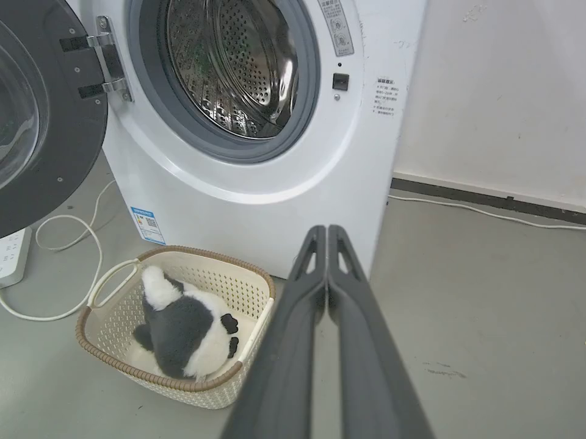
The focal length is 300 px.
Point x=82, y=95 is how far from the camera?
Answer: 52.1 centimeters
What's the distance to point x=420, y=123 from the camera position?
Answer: 89.4 centimeters
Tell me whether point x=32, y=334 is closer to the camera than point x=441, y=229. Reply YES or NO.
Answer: YES
